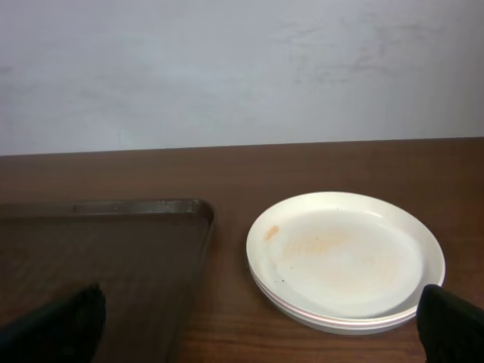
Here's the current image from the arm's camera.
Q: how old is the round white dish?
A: Can't tell its age from a photo.
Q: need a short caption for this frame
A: White plates and dark tray on a brown table
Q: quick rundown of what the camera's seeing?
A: A brown tabletop with a dark tray on the left and what looks like a small stack of round white plates on the right, with some tan marks on the top one. Behind the table is a plain pale grey surface. Dark gripper fingertips poke in at the two lower corners.
Q: To center the gripper on the top plate @ x=344, y=256, go left or right? Return JSON.
A: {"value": "right"}
